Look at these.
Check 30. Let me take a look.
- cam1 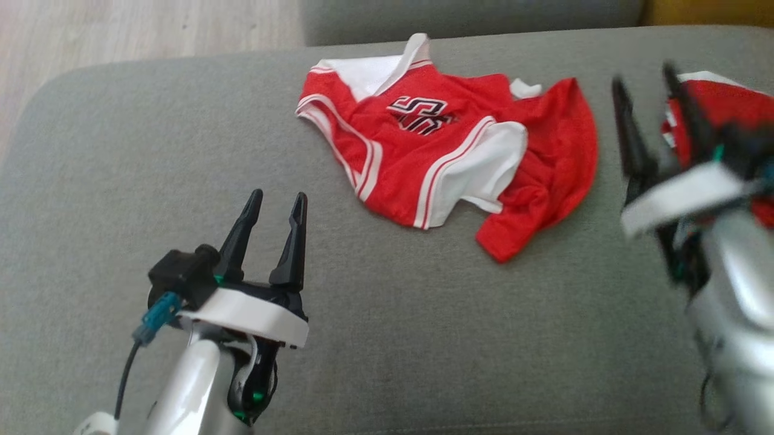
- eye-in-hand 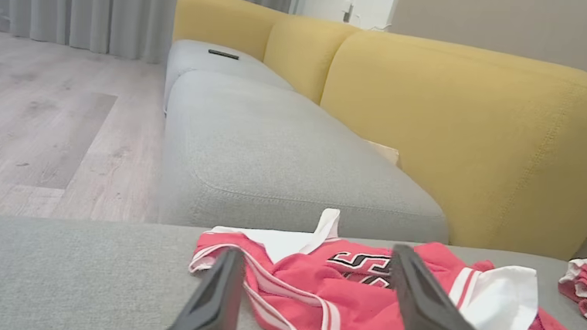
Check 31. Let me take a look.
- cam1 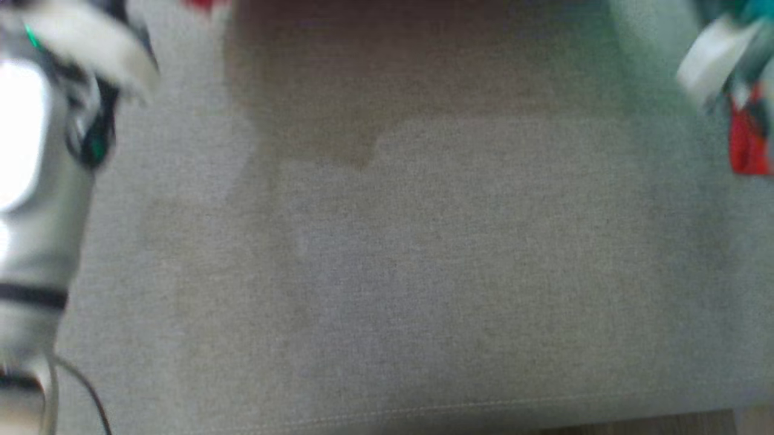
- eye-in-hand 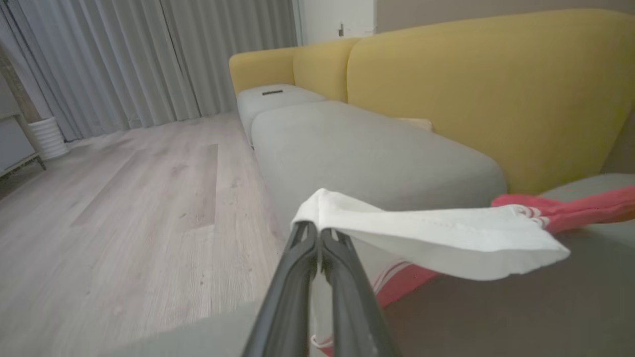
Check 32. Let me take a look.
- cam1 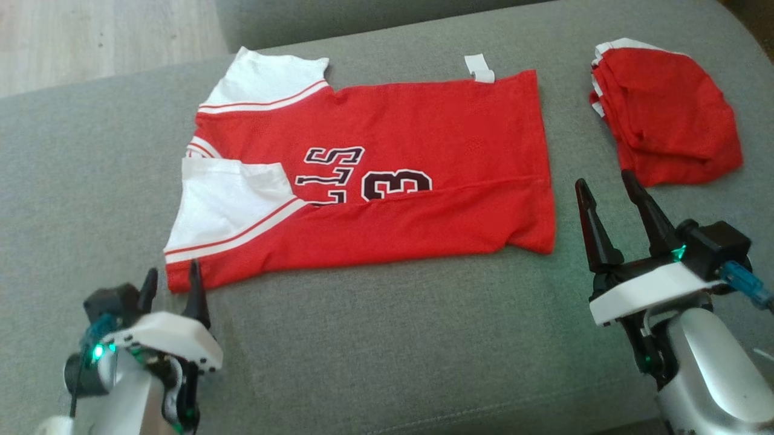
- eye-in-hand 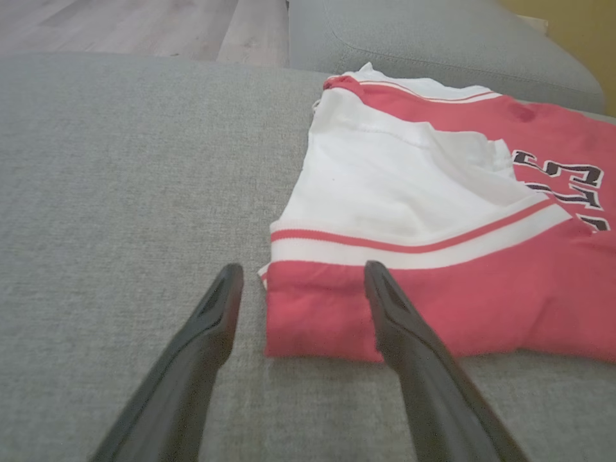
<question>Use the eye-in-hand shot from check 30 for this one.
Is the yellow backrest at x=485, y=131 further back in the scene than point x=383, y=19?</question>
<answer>No.</answer>
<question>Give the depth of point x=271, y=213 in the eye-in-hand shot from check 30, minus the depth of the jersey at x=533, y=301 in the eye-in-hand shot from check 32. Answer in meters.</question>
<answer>0.51 m.</answer>
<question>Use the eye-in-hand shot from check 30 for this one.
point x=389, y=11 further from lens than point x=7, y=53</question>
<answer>No.</answer>
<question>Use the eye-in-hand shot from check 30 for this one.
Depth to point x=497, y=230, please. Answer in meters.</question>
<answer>0.74 m.</answer>
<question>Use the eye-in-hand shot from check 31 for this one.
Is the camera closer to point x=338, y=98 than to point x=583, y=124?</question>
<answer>No.</answer>
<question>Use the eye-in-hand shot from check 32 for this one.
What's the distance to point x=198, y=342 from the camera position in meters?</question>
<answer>0.07 m.</answer>
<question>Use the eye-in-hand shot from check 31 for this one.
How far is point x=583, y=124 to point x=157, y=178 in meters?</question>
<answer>1.96 m.</answer>
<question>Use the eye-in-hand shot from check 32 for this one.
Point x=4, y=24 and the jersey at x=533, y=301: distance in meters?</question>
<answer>1.83 m.</answer>
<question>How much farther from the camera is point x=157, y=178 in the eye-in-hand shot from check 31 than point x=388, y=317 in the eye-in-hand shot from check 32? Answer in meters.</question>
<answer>1.48 m.</answer>
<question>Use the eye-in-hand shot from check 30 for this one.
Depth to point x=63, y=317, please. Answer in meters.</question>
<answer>0.25 m.</answer>
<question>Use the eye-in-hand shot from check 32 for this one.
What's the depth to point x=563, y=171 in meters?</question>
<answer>0.21 m.</answer>
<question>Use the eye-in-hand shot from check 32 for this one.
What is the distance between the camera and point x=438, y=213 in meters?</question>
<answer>0.15 m.</answer>
